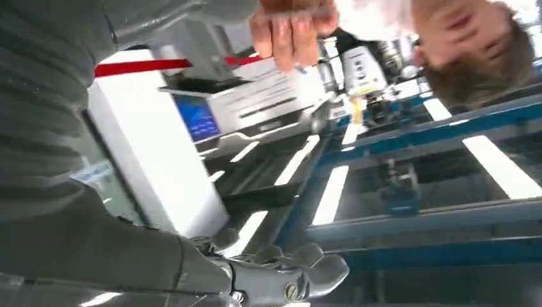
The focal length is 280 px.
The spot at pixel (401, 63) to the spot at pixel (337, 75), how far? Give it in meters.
They're about 0.44 meters apart.
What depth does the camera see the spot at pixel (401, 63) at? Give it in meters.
1.90 meters, roughly.
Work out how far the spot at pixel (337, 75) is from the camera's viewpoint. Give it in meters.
Its depth is about 2.05 meters.
